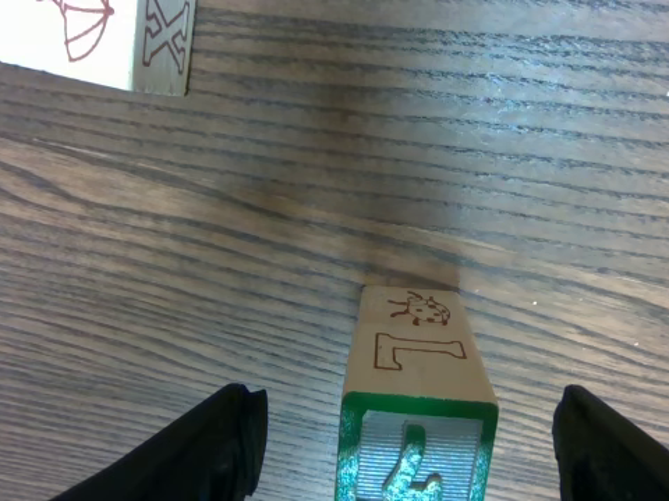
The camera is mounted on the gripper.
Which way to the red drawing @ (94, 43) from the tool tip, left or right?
Left
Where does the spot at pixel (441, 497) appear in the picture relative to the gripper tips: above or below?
Below
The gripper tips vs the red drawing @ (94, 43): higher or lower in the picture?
Lower
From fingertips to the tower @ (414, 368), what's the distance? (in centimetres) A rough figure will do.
Approximately 1 cm
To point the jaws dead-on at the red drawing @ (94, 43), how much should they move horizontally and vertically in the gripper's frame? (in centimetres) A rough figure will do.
6 cm to the left, 7 cm up
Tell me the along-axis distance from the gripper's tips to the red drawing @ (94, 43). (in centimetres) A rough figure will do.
Approximately 3 cm
